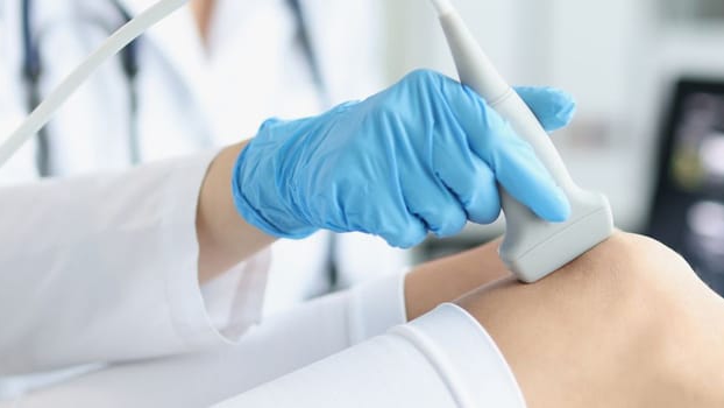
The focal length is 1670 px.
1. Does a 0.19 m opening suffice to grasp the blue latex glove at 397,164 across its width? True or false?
true
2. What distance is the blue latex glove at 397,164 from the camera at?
roughly 0.857 m
